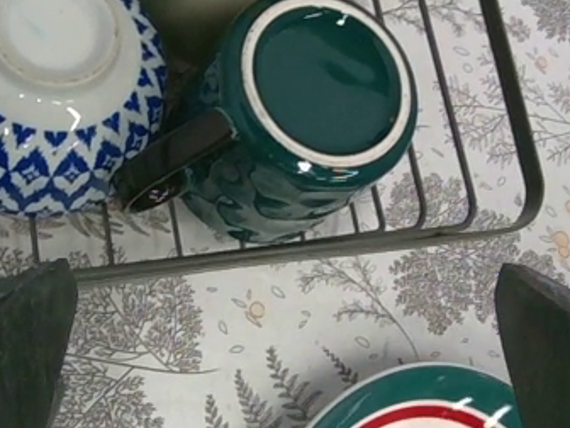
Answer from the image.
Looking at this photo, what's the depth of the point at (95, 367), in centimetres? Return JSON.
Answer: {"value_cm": 32.0}
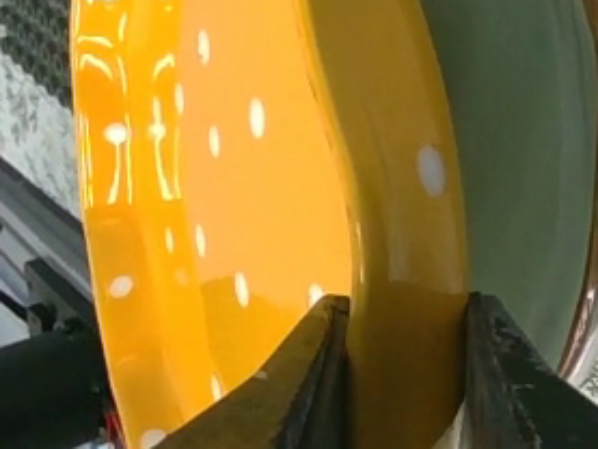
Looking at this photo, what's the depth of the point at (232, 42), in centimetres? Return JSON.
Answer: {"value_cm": 21.0}
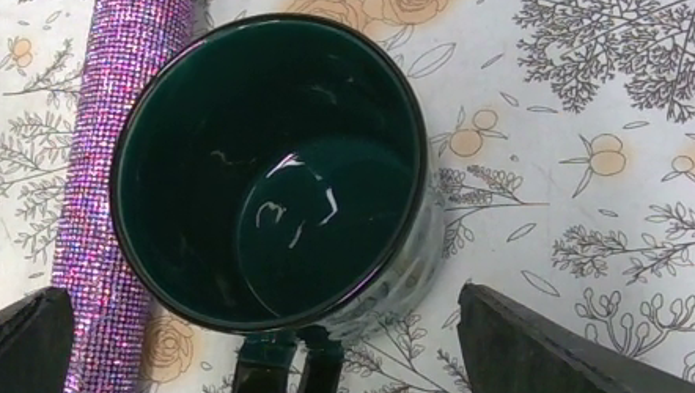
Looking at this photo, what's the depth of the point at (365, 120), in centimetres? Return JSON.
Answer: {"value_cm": 22.9}
